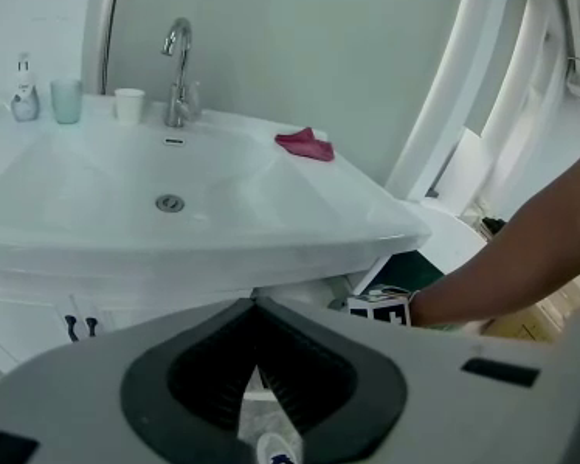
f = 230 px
Q: Depth reading at pixel (417, 162)?
A: 1.312 m
Q: Could you estimate how far pixel (82, 134) is from the camera?
A: 0.368 m
Q: Roughly how far is pixel (250, 169) from pixel (417, 162) in the actual scene?
A: 1.142 m
Q: What depth would a depth sensor at the camera report for pixel (250, 169)?
A: 0.628 m
Q: Can you tell me whether pixel (73, 196) or pixel (166, 100) is closer to the camera?
A: Pixel (73, 196)
Q: How far off is pixel (365, 17) from whoever took this picture?
A: 0.699 m
